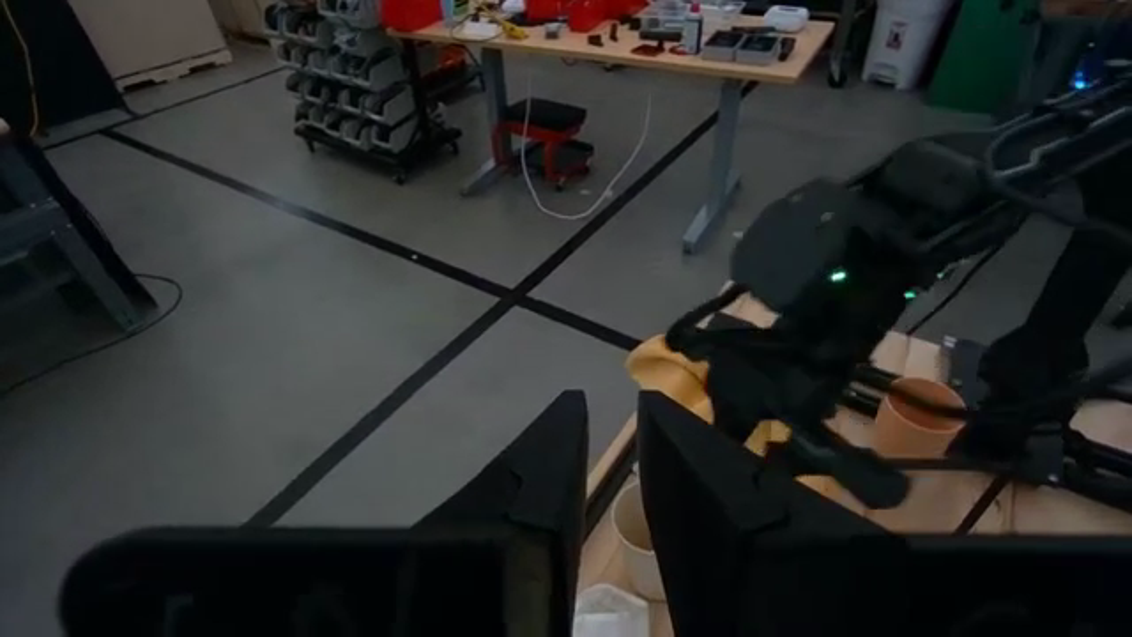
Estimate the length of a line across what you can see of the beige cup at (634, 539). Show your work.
True size ≈ 11.6 cm
Opposite edges: (622, 488), (648, 598)
Apparent size = √((648 - 622)² + (598 - 488)²) = 113 px
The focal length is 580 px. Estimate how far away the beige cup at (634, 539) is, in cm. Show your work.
Distance = focal length · true size / apparent size = 580 · 11.6 / 113 = 59.5 cm
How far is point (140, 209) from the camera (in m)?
3.03
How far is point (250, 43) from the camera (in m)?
5.09
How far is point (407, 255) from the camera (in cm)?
268.2
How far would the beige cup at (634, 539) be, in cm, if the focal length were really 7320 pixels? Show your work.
Distance = focal length · true size / apparent size = 7320 · 11.6 / 113 = 751.4 cm
